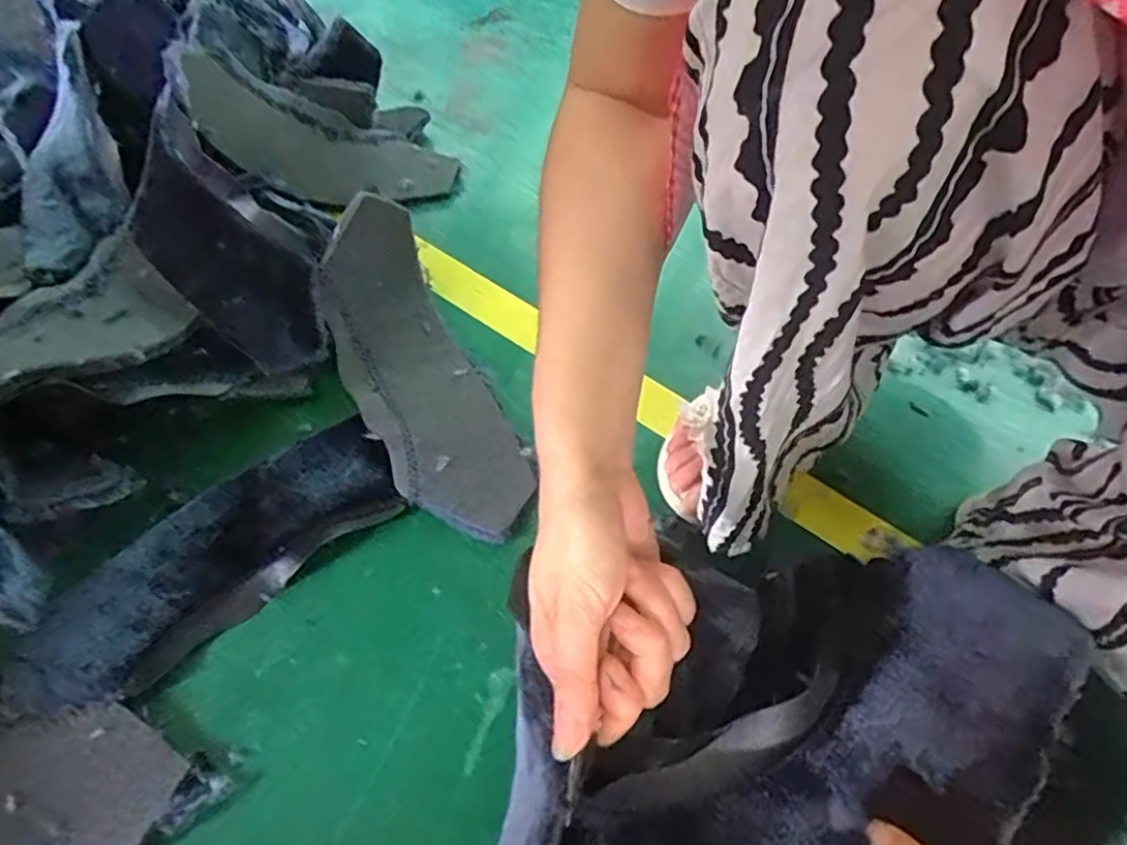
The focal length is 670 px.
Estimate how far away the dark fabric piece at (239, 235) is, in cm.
53.3
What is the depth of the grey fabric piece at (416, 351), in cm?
54.7
